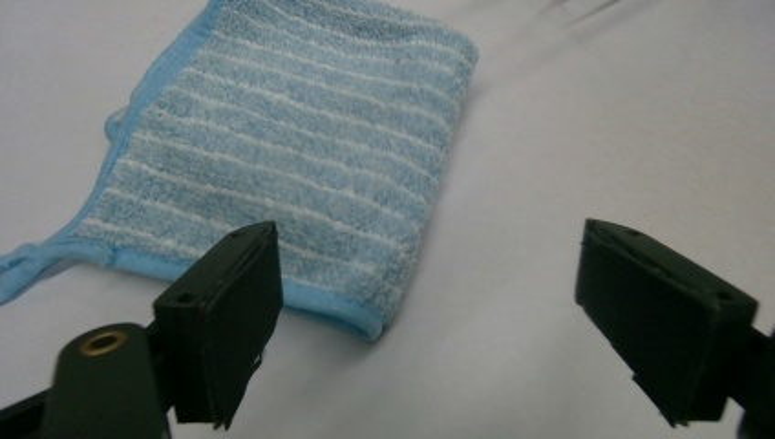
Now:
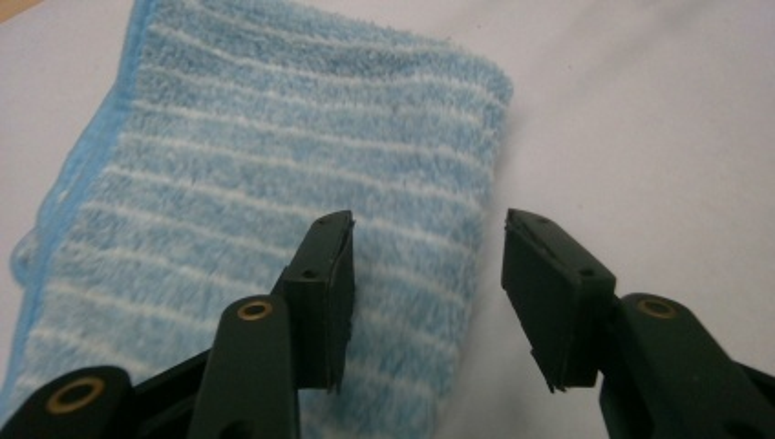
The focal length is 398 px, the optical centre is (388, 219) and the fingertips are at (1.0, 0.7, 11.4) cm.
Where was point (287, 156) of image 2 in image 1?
[321, 81]
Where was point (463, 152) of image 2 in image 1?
[439, 89]
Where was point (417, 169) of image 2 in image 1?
[408, 96]
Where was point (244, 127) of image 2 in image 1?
[291, 59]
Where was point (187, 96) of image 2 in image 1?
[251, 33]
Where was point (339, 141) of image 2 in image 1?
[357, 76]
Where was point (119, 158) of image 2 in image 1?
[196, 64]
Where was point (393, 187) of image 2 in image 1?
[391, 106]
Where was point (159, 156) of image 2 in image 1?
[227, 66]
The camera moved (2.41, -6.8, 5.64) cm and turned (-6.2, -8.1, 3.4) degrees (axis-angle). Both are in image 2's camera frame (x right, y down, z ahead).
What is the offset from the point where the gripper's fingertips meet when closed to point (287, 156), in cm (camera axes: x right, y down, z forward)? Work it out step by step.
In image 1: (321, 81)
Lens distortion: small
With the camera's turn undone = (321, 81) rotated by (6.2, 8.1, -3.4) degrees = (367, 36)
Shift in y = 36 − 156 = -120 px
Pixels from centre = 36 − 219 = -183 px
Depth = (focal length × move down − pixels from centre × move ahead) / shift = (398 × (-6.8) − (-183) × 5.64) / (-120) = (-2706.4 − (-1032.12)) / (-120) = -1674.28 / (-120) = 14.0 cm
Right of the camera = (x − centre x) × depth / focal length = (287 − 388) × 14.0 / 398 = -3.6 cm
Down from the camera = (y − centre y) × depth / focal length = (156 − 219) × 14.0 / 398 = -2.2 cm
Offset = (right, down, depth) − fingertips = (-3.6, -2.2, 14.0) − (1.0, 0.7, 11.4) = (-4.6, -2.9, 2.6) cm
Is that point where the fingertips would close? no
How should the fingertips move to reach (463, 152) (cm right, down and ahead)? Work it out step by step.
In image 1: (439, 89)
Lens distortion: small
With the camera's turn undone = (439, 89) rotated by (6.2, 8.1, -3.4) degrees = (491, 30)
Shift in y = 30 − 152 = -122 px
Pixels from centre = 30 − 219 = -189 px
Depth = (focal length × move down − pixels from centre × move ahead) / shift = (398 × (-6.8) − (-189) × 5.64) / (-122) = (-2706.4 − (-1065.96)) / (-122) = -1640.44 / (-122) = 13.4 cm
Right of the camera = (x − centre x) × depth / focal length = (463 − 388) × 13.4 / 398 = 2.5 cm
Down from the camera = (y − centre y) × depth / focal length = (152 − 219) × 13.4 / 398 = -2.3 cm
Offset = (right, down, depth) − fingertips = (2.5, -2.3, 13.4) − (1.0, 0.7, 11.4) = (1.5, -3.0, 2.0) cm
Is that point where the fingertips would close? no
